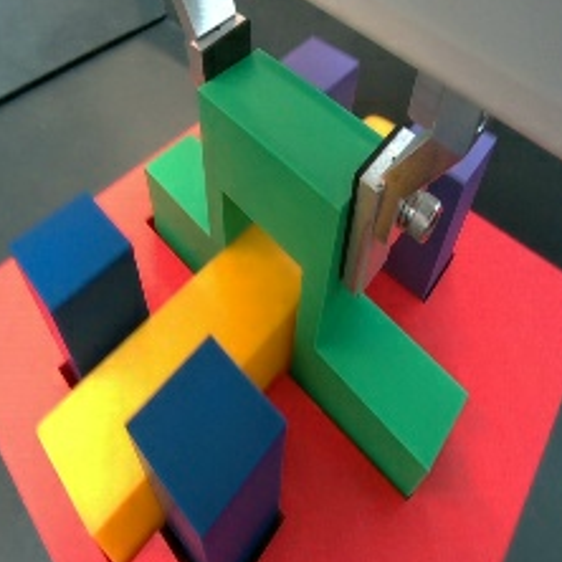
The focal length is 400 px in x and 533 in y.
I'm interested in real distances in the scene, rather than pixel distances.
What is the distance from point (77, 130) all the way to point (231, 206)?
0.26 m

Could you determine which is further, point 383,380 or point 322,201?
point 383,380

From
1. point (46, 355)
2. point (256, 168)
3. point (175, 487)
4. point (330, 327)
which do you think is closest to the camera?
point (175, 487)

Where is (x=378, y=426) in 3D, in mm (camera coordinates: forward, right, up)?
(136, 33, -38)

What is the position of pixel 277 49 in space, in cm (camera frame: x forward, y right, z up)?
(37.1, -0.4, 16.3)

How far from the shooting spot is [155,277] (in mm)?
193

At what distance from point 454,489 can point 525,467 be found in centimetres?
3.1

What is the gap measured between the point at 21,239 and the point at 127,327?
0.139ft

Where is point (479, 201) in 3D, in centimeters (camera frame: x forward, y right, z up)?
(29.2, 14.5, 4.4)

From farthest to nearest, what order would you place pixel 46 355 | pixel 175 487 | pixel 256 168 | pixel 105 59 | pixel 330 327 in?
pixel 105 59
pixel 46 355
pixel 330 327
pixel 256 168
pixel 175 487

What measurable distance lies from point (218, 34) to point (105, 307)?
0.08 metres

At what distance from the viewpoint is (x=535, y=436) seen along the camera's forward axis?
0.16 m

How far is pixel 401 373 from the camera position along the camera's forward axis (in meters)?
0.14

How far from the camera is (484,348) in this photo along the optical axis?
182mm

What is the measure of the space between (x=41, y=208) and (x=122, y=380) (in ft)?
0.69

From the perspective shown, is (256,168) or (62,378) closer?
(256,168)

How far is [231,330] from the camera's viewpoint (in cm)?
14.7

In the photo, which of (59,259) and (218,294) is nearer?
(59,259)

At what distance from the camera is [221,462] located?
9.5 cm

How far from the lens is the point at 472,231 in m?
0.22

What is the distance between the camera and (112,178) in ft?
1.02

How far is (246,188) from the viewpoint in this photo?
134 mm

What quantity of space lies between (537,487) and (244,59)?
0.699 feet
